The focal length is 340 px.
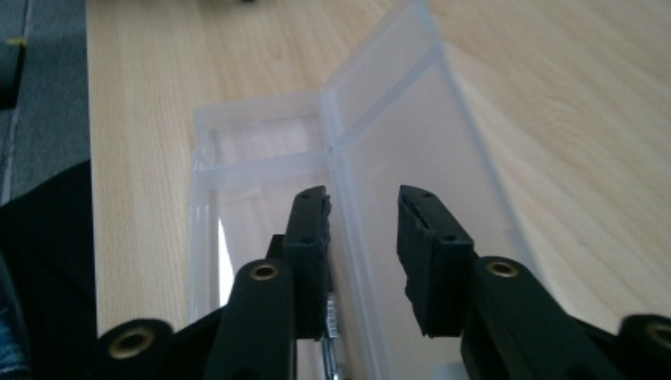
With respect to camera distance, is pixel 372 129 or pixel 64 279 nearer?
pixel 372 129

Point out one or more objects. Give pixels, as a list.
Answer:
- pen (331, 336)
- clear case (380, 159)

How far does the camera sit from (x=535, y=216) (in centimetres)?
17.8

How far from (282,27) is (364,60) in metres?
0.068

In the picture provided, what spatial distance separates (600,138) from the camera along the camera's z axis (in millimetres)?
199

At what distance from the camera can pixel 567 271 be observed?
164 mm

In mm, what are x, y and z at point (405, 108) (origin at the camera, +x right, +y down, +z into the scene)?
(44, -51, 213)

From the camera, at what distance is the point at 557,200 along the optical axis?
0.597ft

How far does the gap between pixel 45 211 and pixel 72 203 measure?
0.021m

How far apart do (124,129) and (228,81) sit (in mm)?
70

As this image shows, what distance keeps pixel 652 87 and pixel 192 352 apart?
29.1cm

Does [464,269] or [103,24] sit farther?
[103,24]

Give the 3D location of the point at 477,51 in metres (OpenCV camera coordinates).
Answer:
(0.098, -0.096, 0.234)

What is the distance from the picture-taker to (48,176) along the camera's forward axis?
967 mm

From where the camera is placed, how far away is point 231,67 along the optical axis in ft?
0.758

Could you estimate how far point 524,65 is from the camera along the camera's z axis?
0.227 meters

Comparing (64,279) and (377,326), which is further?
(64,279)

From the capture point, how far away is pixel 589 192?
18.4 cm
